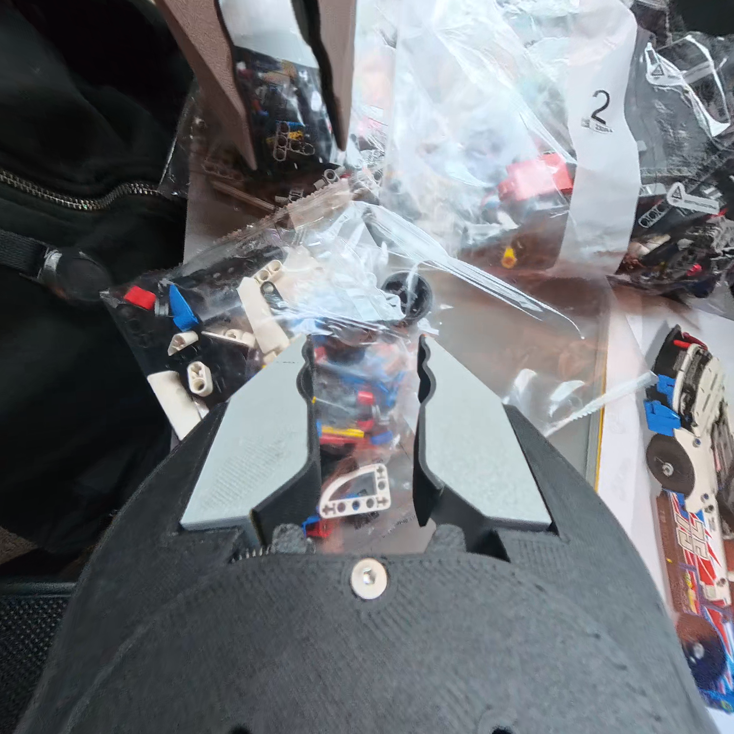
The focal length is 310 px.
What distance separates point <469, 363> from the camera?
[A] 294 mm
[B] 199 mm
B
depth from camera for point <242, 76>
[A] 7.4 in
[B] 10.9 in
A
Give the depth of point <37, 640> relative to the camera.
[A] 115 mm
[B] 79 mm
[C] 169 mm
C
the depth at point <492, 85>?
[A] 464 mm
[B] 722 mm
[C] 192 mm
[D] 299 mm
C
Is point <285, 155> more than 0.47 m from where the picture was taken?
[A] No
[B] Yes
A
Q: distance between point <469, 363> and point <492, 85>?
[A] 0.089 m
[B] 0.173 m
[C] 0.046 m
B
